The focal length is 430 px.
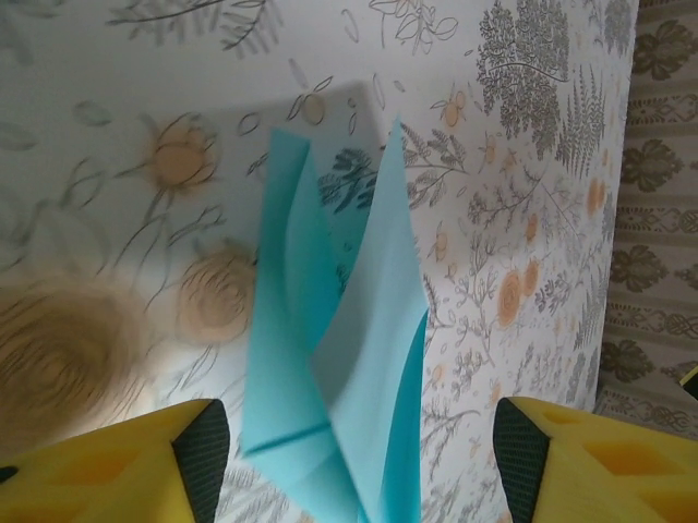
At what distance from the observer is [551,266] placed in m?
0.351

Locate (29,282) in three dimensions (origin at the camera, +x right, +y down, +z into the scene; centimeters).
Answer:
(-6.5, 0.4, 8.4)

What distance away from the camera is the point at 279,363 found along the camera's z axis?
0.452ft

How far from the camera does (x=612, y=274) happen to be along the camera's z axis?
610 millimetres

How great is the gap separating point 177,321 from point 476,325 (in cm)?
18.7

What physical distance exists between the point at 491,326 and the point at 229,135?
21.2 cm

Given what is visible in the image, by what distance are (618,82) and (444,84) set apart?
377 millimetres

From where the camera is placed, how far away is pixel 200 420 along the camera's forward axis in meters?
0.079

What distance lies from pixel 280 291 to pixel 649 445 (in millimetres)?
99

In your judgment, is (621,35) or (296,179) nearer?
(296,179)

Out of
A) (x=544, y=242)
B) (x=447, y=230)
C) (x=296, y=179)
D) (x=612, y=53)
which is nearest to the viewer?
(x=296, y=179)

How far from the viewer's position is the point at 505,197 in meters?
0.261

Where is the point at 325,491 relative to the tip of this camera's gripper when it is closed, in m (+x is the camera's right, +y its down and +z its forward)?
(-0.012, 0.055, 0.070)

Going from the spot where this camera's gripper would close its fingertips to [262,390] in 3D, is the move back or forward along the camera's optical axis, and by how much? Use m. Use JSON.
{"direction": "forward", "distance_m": 0.040}

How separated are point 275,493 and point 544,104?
0.288 m

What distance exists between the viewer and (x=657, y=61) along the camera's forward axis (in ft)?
1.752

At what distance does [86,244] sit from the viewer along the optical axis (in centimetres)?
9.1

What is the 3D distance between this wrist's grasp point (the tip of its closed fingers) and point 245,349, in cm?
4.8

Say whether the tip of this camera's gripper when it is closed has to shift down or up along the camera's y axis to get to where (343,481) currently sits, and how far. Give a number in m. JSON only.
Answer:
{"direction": "down", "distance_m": 0.055}

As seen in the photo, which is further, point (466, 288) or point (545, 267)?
point (545, 267)

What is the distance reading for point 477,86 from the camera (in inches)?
8.47

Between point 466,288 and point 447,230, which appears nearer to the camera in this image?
point 447,230

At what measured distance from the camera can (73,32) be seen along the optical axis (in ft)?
0.278

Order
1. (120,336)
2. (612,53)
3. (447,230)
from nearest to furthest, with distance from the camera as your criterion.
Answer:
(120,336)
(447,230)
(612,53)

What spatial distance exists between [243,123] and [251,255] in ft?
0.121

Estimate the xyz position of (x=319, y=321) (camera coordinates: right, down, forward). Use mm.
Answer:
(-12, 21, 149)

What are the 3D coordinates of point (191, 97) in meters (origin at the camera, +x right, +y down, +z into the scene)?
(-0.040, -0.041, 0.105)
